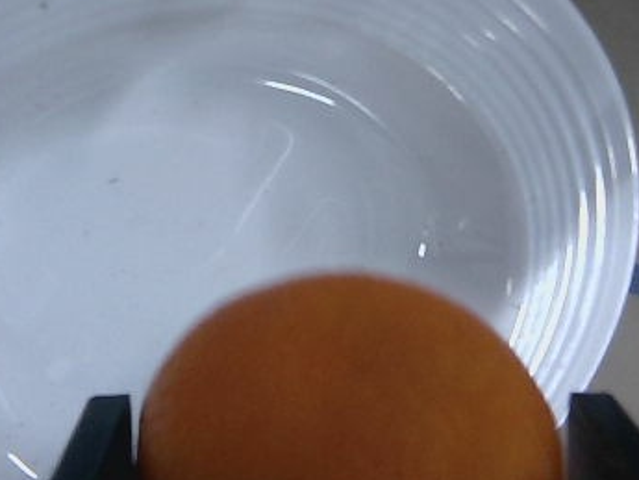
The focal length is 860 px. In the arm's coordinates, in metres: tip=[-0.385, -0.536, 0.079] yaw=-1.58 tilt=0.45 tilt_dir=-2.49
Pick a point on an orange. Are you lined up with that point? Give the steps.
Orange: pixel (339, 419)
Going straight down, the gripper lands at: (241, 218)
Offset right in the image ≈ -0.005 m (measured parallel to the ground, though from here the point appears right of the landing spot)
Offset up in the image ≈ 0.013 m (measured parallel to the ground, though from here the point appears below the landing spot)
Image right, in the arm's axes = (cos(yaw), sin(yaw)) = (cos(-1.58), sin(-1.58)) = (-0.009, -1.000)
Image up, in the arm's axes = (-sin(yaw), cos(yaw)) = (1.000, -0.009)
Move = offset right · image right + offset up · image up = -0.005 · (-0.009, -1.000) + 0.013 · (1.000, -0.009) = (0.013, 0.005) m
Goal = tip + move = (-0.385, -0.536) + (0.013, 0.005) = (-0.372, -0.531) m
Distance to move = √(0.013² + 0.005²) = 0.014 m
Lined up (within 0.02 m)? 0.014 < 0.02, so yes
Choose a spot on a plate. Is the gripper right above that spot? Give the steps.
Plate: pixel (126, 95)
Going straight down, the gripper lands at: (241, 218)
Offset right in the image ≈ -0.027 m
Offset up in the image ≈ 0.043 m
Image right, in the arm's axes = (cos(yaw), sin(yaw)) = (cos(-1.58), sin(-1.58)) = (-0.009, -1.000)
Image up, in the arm's axes = (-sin(yaw), cos(yaw)) = (1.000, -0.009)
Move = offset right · image right + offset up · image up = -0.027 · (-0.009, -1.000) + 0.043 · (1.000, -0.009) = (0.043, 0.027) m
Goal = tip + move = (-0.385, -0.536) + (0.043, 0.027) = (-0.342, -0.509) m
Distance to move = √(0.043² + 0.027²) = 0.051 m
Lined up (within 0.02 m)? 0.051 ≥ 0.02, so no
